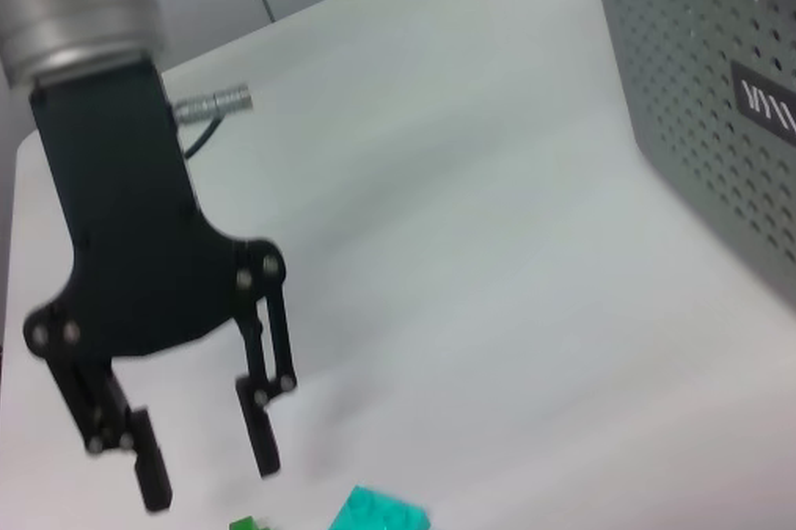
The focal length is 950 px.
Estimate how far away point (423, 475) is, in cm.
36.6
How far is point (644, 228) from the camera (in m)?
0.430
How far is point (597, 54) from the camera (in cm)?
55.6
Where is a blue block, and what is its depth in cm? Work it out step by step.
Position in the image: (371, 516)
Edge pixels: (339, 513), (424, 513)
Size in pixels = 424 − 339 = 85 px
Physical size ≈ 3.3 cm
Depth = focal length × physical size ÷ size in pixels = 950 × 3.3 ÷ 85 = 36.9 cm
